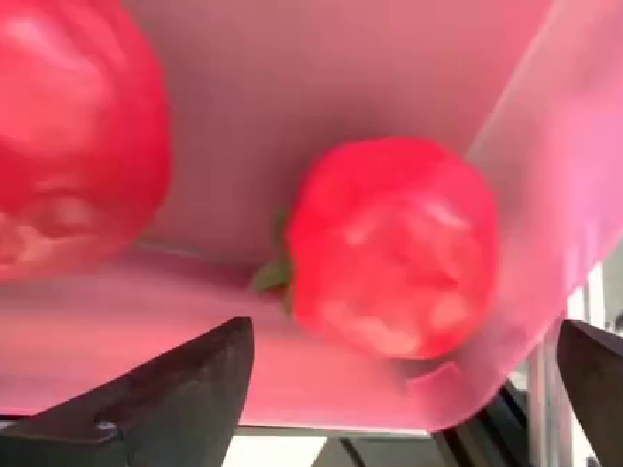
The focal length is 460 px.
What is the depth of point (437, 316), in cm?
14.0
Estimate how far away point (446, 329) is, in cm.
14.3
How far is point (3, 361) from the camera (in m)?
0.114
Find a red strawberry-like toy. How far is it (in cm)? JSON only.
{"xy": [391, 247], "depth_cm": 12.6}
